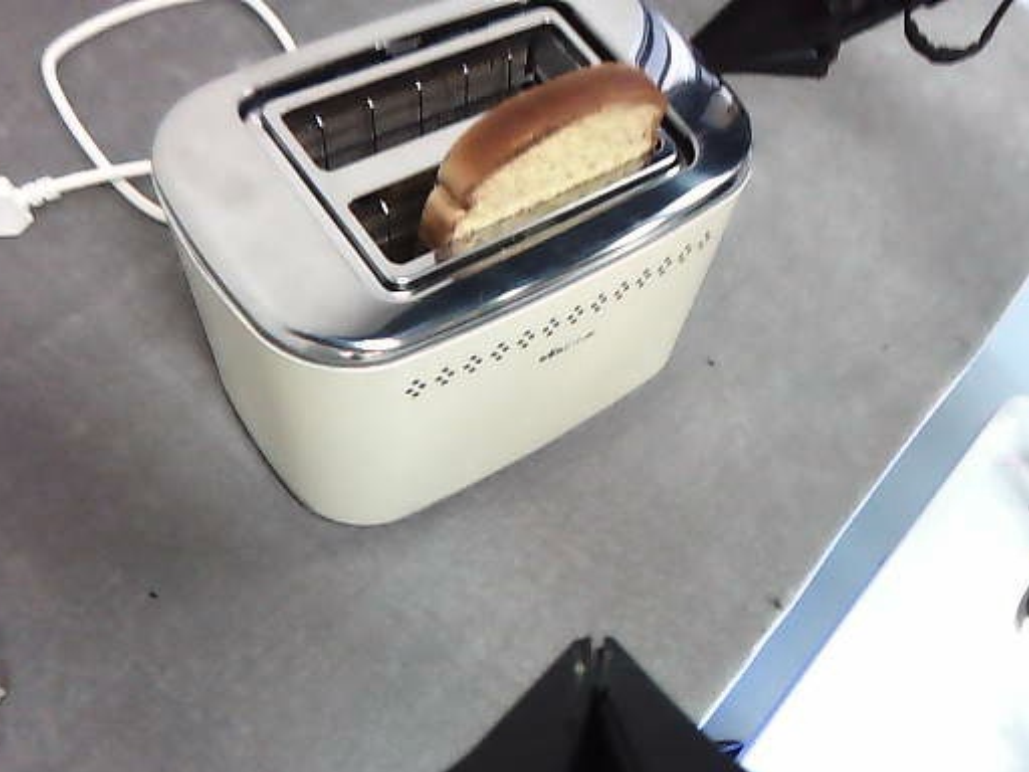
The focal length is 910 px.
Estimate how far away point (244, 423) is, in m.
0.514
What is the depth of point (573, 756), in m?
0.102
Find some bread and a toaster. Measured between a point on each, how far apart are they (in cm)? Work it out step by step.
Bread: pixel (581, 129), depth ≈ 35.1 cm
Toaster: pixel (388, 366), depth ≈ 34.8 cm
Difference in the image plane ≈ 11.7 cm
Depth difference = 35.1 − 34.8 = 0.3 cm
Total distance = √(difference in the image plane² + depth difference²) = √(11.7² + 0.3²) = 11.7 cm
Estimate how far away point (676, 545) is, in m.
0.528
